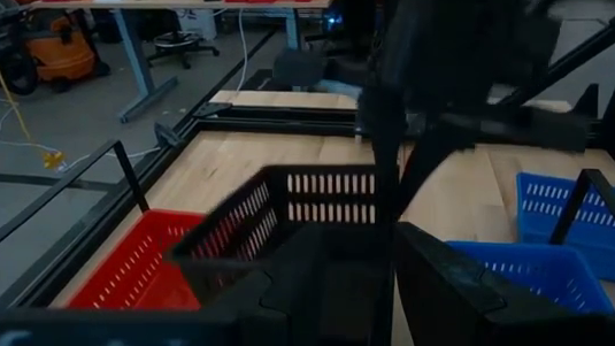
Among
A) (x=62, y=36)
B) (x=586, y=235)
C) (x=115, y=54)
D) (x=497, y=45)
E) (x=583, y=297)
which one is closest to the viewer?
(x=497, y=45)

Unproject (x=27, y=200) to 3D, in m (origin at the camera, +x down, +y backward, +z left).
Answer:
(0.151, -2.110, 1.530)

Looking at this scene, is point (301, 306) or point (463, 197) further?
point (463, 197)

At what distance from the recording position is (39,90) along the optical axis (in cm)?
347.2

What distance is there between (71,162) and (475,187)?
2.55m

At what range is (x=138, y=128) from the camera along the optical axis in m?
2.75

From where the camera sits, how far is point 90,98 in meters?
3.26

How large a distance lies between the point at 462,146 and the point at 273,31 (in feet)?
14.31

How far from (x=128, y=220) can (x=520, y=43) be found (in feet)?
1.73

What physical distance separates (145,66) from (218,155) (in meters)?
2.76

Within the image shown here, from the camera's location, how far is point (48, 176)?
7.581ft

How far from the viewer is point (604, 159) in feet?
1.90

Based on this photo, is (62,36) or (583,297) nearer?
(583,297)

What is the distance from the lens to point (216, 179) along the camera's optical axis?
0.60 m

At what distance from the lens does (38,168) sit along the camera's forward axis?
239.0 cm

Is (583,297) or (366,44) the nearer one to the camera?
(583,297)

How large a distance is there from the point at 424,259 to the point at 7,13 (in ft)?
15.05

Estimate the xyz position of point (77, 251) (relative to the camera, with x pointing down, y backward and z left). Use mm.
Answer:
(96, -472, 283)

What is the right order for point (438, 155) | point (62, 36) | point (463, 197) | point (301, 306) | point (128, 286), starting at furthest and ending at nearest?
point (62, 36) → point (463, 197) → point (128, 286) → point (438, 155) → point (301, 306)

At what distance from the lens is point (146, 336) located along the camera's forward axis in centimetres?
3.4

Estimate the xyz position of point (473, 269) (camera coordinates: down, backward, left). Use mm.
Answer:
(19, -72, -33)

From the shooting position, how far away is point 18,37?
333.5 cm

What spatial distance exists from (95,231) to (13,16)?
411.5 centimetres
